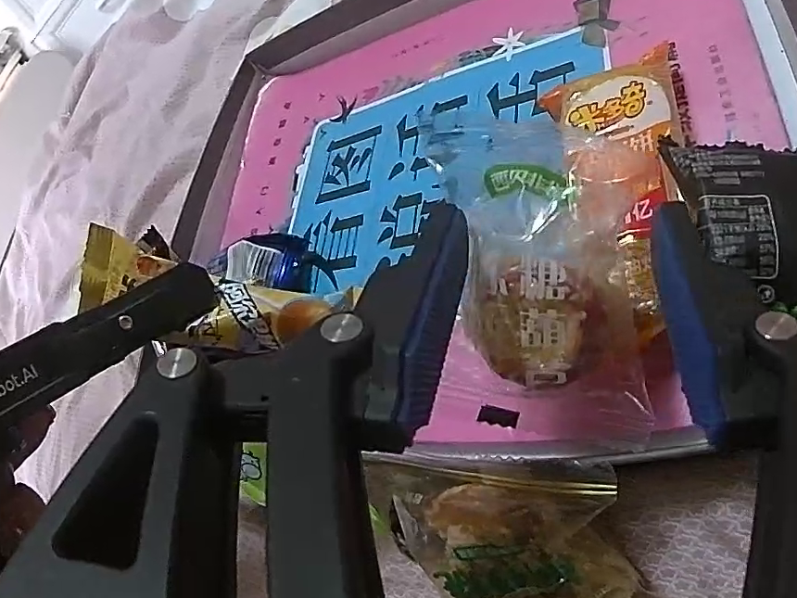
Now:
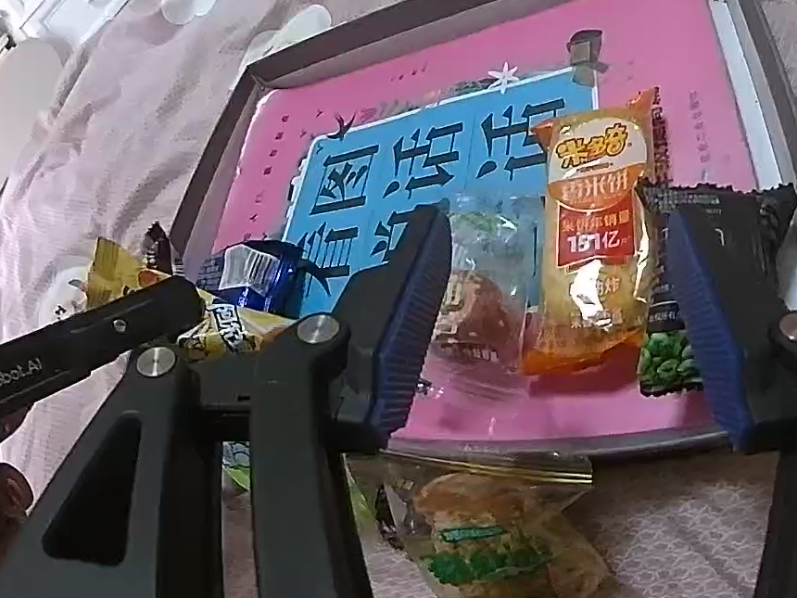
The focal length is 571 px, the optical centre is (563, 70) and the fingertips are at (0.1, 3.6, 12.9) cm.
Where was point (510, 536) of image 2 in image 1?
[529, 554]
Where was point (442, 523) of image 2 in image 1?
[456, 539]
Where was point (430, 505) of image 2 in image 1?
[442, 520]
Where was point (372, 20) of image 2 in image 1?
out of view
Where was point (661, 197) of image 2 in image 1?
[692, 158]
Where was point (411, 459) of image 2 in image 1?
[420, 469]
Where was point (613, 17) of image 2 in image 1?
out of view
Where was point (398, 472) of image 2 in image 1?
[408, 483]
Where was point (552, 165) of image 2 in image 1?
[566, 134]
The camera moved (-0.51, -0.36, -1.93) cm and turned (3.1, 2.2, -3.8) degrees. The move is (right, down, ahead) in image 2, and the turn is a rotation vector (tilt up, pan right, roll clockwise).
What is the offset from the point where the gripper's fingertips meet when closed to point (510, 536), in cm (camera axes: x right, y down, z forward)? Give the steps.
Match in image 1: (529, 554)
Lens distortion: too large to triangulate
Depth by eye ~ 10.6 cm
Right of the camera ~ -1.3 cm
Down from the camera ~ 11.5 cm
From the fingertips = (right, down, depth) - fingertips = (-1.3, 11.5, 10.6) - (0.1, 3.6, 12.9) = (-1.4, 7.9, -2.3) cm
Would closing now pinch that exact spot? no
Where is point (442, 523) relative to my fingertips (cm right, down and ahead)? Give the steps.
Match in image 1: (456, 539)
Lens distortion: too large to triangulate
Depth by eye ~ 11.3 cm
Right of the camera ~ -3.2 cm
Down from the camera ~ 12.0 cm
From the fingertips = (right, down, depth) - fingertips = (-3.2, 12.0, 11.3) - (0.1, 3.6, 12.9) = (-3.3, 8.4, -1.6) cm
Would closing now pinch that exact spot? no
